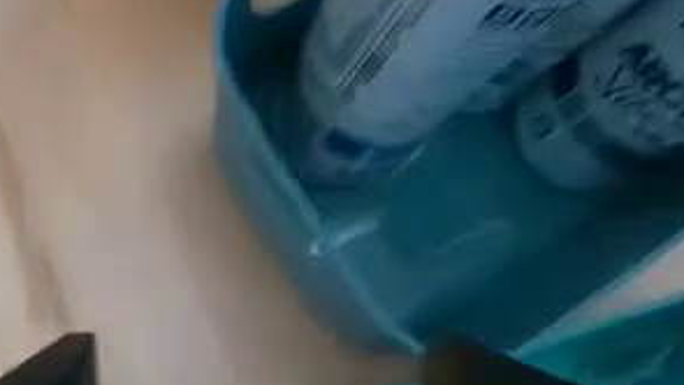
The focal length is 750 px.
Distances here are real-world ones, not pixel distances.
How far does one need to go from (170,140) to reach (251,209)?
49 mm

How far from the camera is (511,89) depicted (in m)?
0.33

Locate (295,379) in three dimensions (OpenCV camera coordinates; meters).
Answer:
(-0.018, 0.071, 0.285)

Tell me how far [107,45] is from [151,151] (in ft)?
0.17

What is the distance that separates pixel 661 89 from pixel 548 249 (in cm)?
8.4

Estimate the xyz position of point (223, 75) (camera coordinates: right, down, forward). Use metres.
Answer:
(-0.037, -0.036, 0.232)

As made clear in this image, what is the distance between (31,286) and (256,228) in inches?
3.46

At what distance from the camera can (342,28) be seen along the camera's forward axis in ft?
0.78

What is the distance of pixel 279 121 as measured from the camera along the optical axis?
0.30m

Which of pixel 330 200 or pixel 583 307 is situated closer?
pixel 583 307

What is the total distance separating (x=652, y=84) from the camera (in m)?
0.27

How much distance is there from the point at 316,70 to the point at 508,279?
0.401ft

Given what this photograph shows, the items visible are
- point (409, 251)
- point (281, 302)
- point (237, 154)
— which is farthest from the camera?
point (409, 251)

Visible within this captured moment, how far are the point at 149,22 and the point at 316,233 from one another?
5.80 inches

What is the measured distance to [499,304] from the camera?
0.31 metres

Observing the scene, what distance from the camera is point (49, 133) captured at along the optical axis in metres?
0.28

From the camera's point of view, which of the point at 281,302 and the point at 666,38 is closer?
the point at 666,38

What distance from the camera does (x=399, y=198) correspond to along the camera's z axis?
0.32m

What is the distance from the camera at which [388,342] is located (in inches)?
9.43

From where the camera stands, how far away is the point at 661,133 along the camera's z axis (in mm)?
282

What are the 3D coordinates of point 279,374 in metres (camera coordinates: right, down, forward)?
(-0.024, 0.069, 0.284)

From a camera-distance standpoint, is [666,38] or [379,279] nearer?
[666,38]

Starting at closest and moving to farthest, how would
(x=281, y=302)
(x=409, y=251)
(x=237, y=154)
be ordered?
(x=237, y=154) → (x=281, y=302) → (x=409, y=251)
